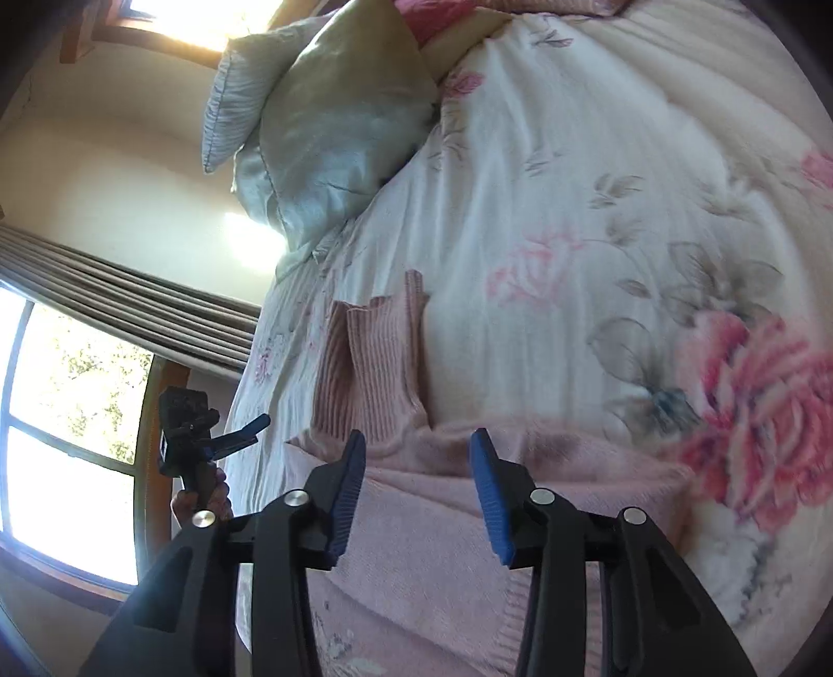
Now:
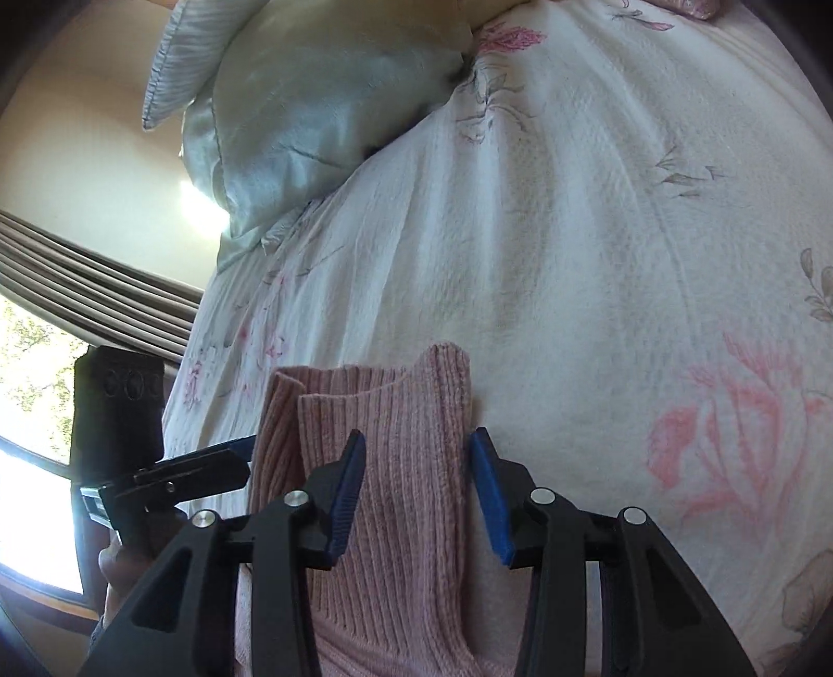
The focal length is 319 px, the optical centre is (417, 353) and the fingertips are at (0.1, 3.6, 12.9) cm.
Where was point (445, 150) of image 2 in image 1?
[422, 178]
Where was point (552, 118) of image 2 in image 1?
[477, 148]
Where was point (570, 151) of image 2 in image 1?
[482, 168]
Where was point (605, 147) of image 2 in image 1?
[499, 160]
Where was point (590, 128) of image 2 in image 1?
[494, 150]
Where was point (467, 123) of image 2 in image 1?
[435, 158]
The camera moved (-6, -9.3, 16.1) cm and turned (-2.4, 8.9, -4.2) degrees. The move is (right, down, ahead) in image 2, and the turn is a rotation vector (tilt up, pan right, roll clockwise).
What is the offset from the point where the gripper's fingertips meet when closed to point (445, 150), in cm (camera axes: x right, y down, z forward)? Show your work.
In image 1: (422, 178)
Lens distortion: large, but it has little effect on this depth
With the camera's turn undone = (422, 178) rotated by (2.4, -8.9, 4.2) degrees = (385, 158)
Parallax in x = 385 − 445 = -60 px
Pixels from centre = 385 − 417 = -32 px
Depth = (focal length × move right − pixels from centre × move ahead) ÷ parallax = (319 × (-6) − (-32) × 16.1) ÷ (-60) = (-1914 − (-515.2)) ÷ (-60) = -1398.8 ÷ (-60) = 23.3 cm
Right of the camera ≈ 2.4 cm
Down from the camera ≈ -17.4 cm
From the fingertips = (right, down, depth) − fingertips = (2.4, -17.4, 23.3) − (0.1, 3.6, 12.9) = (2.3, -21.0, 10.4) cm
Is that point where the fingertips would close? no
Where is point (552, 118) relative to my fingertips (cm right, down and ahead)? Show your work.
In image 1: (477, 148)
Lens distortion: too large to triangulate
Depth by eye ≈ 17.8 cm
Right of the camera ≈ 10.3 cm
Down from the camera ≈ -17.9 cm
From the fingertips = (right, down, depth) − fingertips = (10.3, -17.9, 17.8) − (0.1, 3.6, 12.9) = (10.2, -21.5, 4.9) cm
Is that point where the fingertips would close? no
